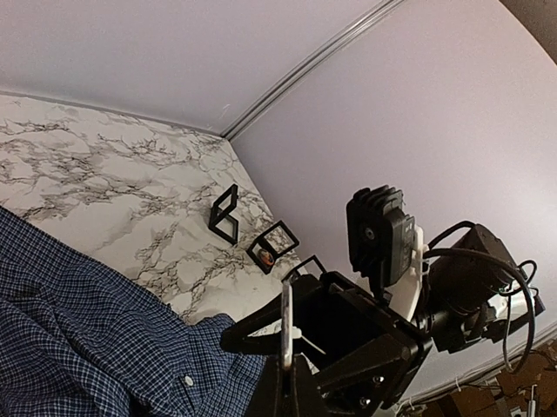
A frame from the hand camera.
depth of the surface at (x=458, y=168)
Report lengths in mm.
About 648 mm

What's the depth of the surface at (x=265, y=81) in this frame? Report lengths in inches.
About 30.7 in

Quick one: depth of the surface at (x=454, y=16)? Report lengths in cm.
About 60.6 cm

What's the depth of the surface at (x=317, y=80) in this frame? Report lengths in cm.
About 79.8 cm

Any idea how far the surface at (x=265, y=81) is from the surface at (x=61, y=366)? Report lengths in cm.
About 80.4 cm

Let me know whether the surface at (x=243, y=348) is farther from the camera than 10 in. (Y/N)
N

